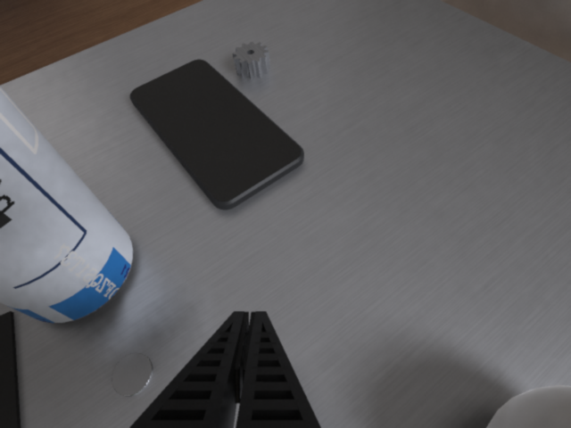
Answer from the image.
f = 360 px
[INFO] depth gap the phone at <216, 133> vs the can at <53, 230>: 10.8 cm.
[INFO] depth reading for the spot at <23, 198>: 13.4 cm.
[INFO] distance between the phone at <216, 133> and the can at <53, 230>: 13.4 cm.
[INFO] the spot at <467, 113> depth: 26.3 cm.
[INFO] Euclidean the spot at <467, 113>–the spot at <40, 166>: 26.2 cm.
[INFO] the spot at <75, 139> distance to camera: 27.6 cm.
